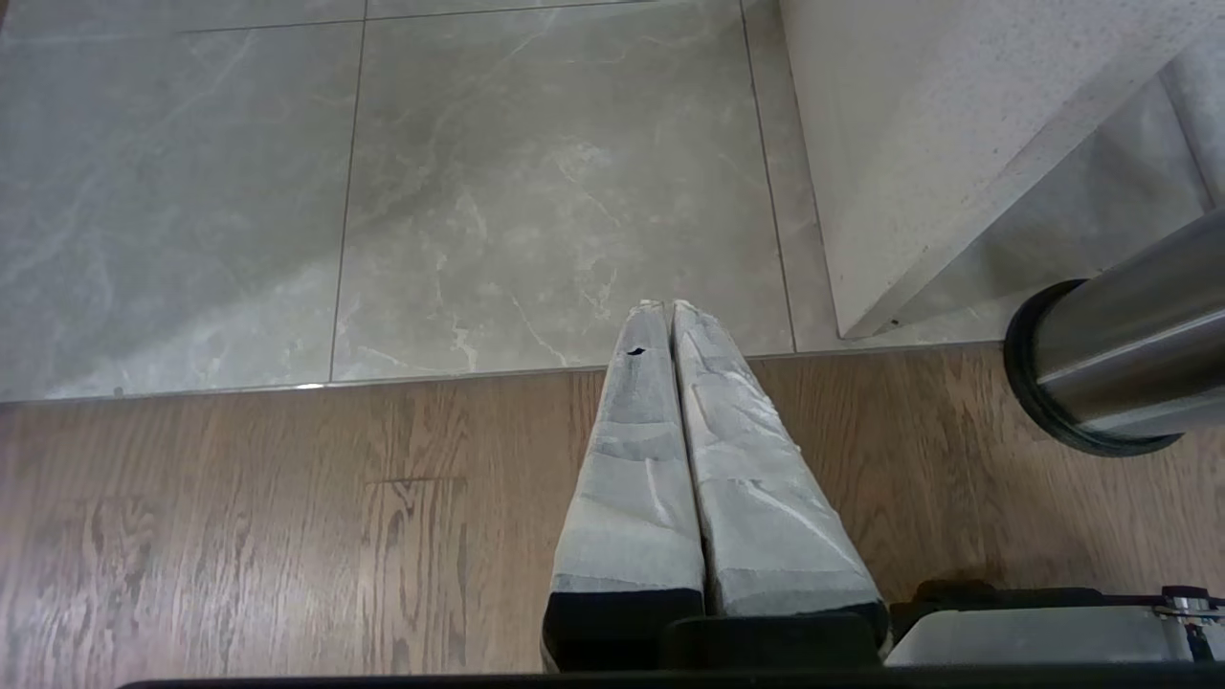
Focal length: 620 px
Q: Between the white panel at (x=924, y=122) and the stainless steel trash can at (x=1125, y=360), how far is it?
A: ~13.3 in
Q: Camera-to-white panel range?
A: ~22.1 in
